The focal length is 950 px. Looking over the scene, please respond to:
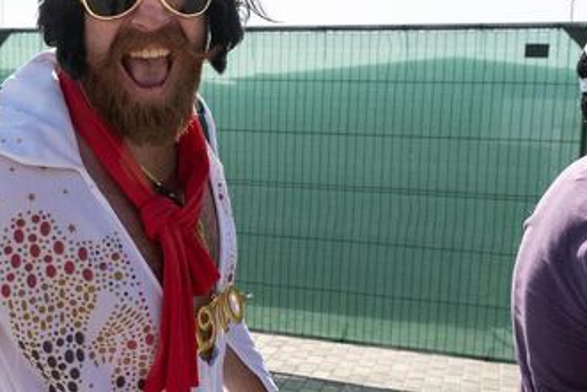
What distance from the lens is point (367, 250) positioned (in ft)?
23.5

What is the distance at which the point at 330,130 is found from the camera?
706 centimetres

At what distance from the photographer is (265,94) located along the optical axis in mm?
7119

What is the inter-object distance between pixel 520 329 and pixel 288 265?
17.1ft

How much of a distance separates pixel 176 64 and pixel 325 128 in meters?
5.28

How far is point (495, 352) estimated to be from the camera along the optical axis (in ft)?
23.7

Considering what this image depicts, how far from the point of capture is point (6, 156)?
1.57 m

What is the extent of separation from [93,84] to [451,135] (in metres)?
5.32

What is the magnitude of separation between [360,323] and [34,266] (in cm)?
587

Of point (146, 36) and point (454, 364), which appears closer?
point (146, 36)

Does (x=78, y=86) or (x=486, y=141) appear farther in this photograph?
(x=486, y=141)

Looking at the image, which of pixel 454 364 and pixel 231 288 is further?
pixel 454 364

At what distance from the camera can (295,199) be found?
23.7 feet

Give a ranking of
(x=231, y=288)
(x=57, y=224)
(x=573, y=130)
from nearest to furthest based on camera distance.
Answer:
(x=57, y=224) < (x=231, y=288) < (x=573, y=130)

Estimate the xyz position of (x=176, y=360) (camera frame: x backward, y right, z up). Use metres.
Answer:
(-1.66, -0.21, -0.29)

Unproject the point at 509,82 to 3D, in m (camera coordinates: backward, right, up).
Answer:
(-6.74, 1.42, 0.75)

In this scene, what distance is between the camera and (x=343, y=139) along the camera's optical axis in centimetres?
706

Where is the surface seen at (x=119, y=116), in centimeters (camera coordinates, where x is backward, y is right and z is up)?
(-174, -32, 15)

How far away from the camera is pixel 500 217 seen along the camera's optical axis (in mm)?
6925

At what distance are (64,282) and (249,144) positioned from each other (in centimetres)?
565

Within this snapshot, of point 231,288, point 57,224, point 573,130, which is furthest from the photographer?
point 573,130

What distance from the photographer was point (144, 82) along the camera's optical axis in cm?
178

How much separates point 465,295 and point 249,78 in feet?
7.30
